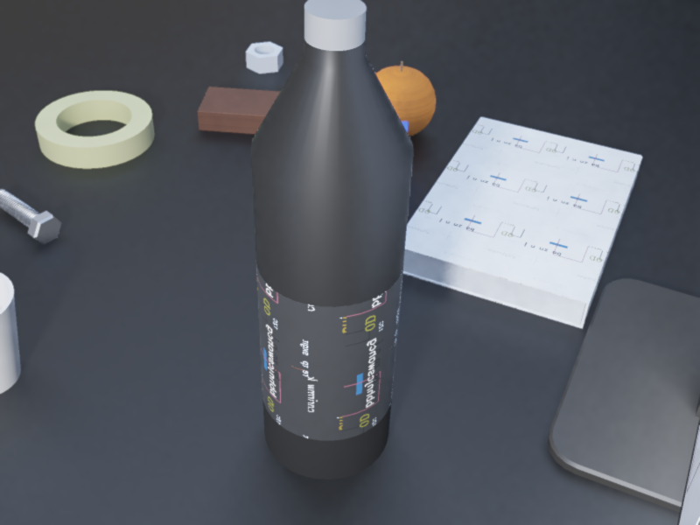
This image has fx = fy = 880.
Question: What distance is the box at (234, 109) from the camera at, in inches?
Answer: Approx. 36.3 inches.

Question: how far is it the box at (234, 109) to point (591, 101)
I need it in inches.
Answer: Approx. 16.1 inches.

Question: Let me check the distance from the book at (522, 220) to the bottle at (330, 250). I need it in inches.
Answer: Approx. 14.0 inches.

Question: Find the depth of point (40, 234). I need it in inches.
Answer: Approx. 30.1 inches.

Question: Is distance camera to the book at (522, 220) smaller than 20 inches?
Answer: No.

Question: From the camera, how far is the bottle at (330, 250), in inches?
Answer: Approx. 18.3 inches.

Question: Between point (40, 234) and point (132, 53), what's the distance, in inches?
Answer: Approx. 15.0 inches.

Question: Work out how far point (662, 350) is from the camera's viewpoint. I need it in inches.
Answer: Approx. 26.8 inches.

